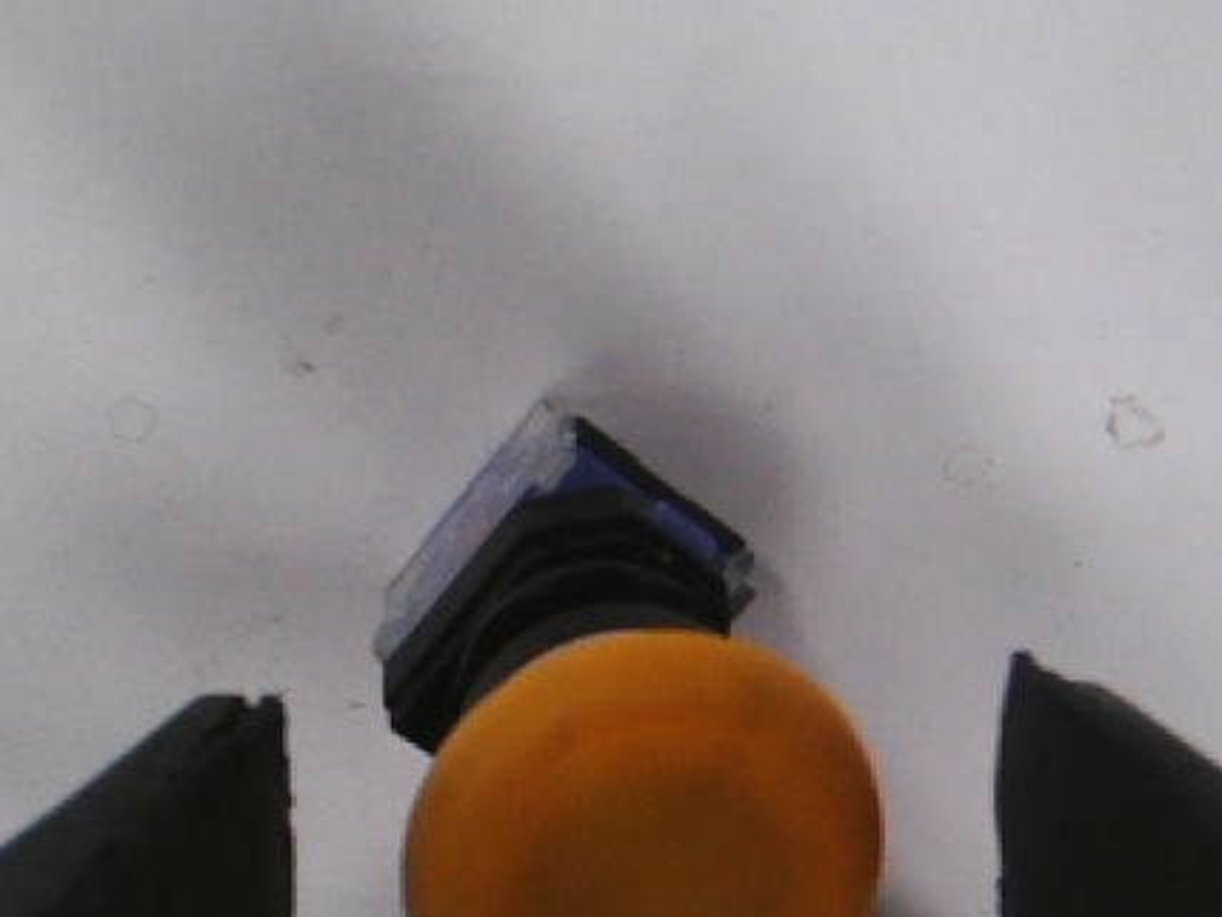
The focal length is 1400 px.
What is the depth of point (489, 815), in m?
0.106
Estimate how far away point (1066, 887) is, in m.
0.111
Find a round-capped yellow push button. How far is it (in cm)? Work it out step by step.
Location: (643, 844)
Edge pixels: (406, 854), (877, 854)
Span in pixels = 877 - 406 = 471 px
Physical span ≈ 3.7 cm
Distance = focal length × physical span / span in pixels = 1400 × 3.7 / 471 = 11.0 cm
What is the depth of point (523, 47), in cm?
16.3
